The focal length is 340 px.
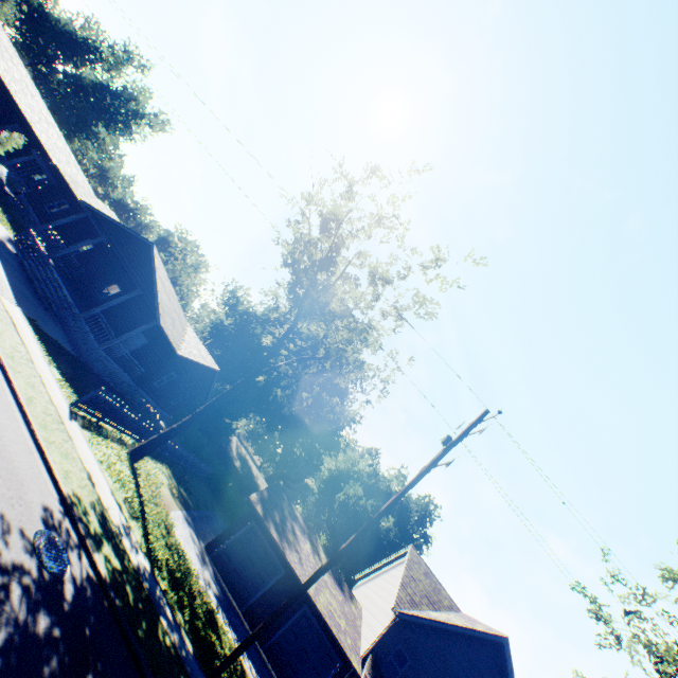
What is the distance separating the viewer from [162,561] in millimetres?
12555

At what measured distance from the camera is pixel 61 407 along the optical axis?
1212 centimetres

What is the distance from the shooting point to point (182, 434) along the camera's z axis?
40.3 metres

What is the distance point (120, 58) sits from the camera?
252ft

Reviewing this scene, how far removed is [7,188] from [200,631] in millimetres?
39892

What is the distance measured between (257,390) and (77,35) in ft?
262

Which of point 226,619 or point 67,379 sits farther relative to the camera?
point 226,619

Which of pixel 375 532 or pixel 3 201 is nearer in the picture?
pixel 3 201

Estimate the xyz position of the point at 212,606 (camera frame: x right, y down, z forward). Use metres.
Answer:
(-5.57, 11.77, 14.91)

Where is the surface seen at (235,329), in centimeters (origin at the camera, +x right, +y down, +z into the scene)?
(-1297, -113, 4256)

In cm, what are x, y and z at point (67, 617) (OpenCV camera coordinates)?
(-524, 536, 654)

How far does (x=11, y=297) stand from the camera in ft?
46.9

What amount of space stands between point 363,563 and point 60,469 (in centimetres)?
5234

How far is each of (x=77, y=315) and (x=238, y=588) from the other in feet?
59.9

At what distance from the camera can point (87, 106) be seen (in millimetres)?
71750

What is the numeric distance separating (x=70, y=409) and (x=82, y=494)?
449cm

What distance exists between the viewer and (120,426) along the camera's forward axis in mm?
17047

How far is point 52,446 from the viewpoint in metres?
9.73

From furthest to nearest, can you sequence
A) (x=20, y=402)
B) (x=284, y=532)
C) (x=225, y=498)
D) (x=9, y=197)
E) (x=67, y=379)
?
(x=225, y=498) > (x=9, y=197) > (x=284, y=532) > (x=67, y=379) > (x=20, y=402)

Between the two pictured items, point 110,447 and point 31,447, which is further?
point 110,447

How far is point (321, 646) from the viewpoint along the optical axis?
62.1 feet

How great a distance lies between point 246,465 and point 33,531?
160 ft

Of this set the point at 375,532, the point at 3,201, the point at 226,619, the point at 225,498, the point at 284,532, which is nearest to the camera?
the point at 226,619
